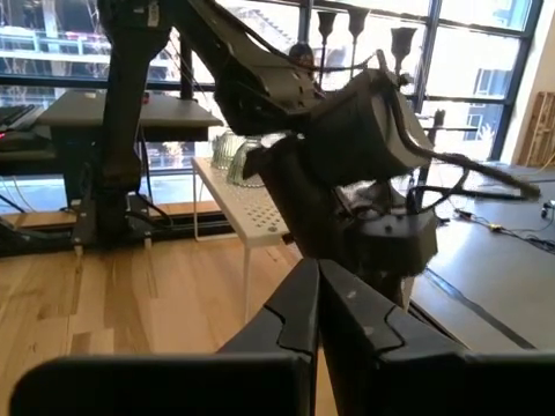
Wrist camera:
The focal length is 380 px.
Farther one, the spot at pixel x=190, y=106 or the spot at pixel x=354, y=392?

The spot at pixel x=190, y=106.

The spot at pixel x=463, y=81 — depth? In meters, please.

4.54 m.

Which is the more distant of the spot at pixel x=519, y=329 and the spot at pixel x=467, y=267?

The spot at pixel x=467, y=267.

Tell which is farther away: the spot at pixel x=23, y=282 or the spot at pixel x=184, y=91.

The spot at pixel x=184, y=91.

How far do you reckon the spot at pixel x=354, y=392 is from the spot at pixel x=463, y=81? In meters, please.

5.27 m.

